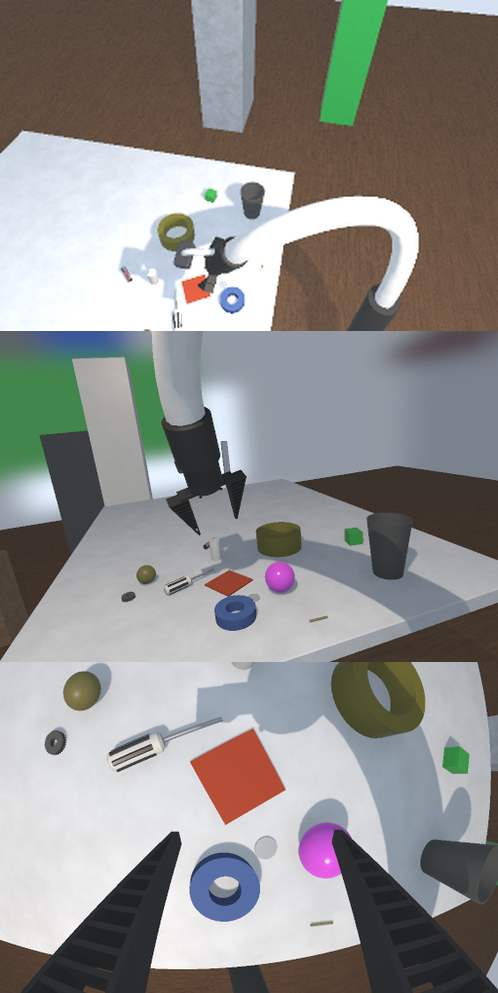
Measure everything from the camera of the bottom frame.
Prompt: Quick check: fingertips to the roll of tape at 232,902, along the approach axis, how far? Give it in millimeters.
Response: 66 millimeters.

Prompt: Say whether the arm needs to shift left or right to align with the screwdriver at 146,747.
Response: Should be left.

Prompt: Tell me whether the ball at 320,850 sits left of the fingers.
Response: No

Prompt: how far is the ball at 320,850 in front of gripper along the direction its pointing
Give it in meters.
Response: About 0.08 meters, forward only.

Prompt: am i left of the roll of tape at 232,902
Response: No

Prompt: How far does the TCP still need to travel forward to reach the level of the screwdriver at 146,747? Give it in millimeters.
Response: About 114 millimeters.

